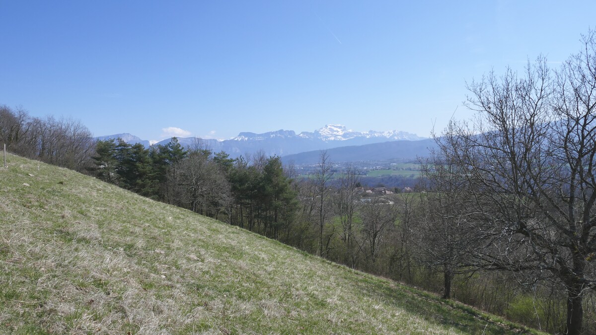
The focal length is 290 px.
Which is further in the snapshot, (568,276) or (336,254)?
(336,254)

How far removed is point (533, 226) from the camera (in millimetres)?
10773

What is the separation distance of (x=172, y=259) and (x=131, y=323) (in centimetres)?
361

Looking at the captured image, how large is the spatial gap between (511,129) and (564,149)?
185 cm

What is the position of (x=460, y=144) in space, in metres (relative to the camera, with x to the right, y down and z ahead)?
(7.20, -1.01, 12.95)

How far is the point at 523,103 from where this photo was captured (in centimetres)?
1184

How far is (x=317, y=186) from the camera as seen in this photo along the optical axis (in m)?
50.6

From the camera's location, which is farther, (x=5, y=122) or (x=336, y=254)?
(x=5, y=122)

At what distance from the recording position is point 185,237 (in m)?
11.4

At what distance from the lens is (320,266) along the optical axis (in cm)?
1773

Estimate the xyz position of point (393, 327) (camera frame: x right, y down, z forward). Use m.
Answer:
(2.57, 4.33, 7.88)

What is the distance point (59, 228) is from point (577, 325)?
60.4 ft

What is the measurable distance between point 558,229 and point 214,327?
12.7 metres

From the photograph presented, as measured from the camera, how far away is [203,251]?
984 centimetres

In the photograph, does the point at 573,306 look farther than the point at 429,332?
Yes

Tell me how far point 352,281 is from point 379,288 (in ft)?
5.39

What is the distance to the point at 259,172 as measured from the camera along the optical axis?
46.2m

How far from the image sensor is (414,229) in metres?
18.5

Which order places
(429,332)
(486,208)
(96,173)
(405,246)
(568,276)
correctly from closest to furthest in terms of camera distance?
(429,332), (568,276), (486,208), (405,246), (96,173)

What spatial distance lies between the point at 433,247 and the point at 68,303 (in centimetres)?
1378

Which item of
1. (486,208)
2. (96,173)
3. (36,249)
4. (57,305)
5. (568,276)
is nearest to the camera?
(57,305)

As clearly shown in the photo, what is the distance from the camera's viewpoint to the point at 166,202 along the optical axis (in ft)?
161

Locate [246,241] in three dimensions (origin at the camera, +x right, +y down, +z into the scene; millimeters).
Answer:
(-2849, 4062, 16016)
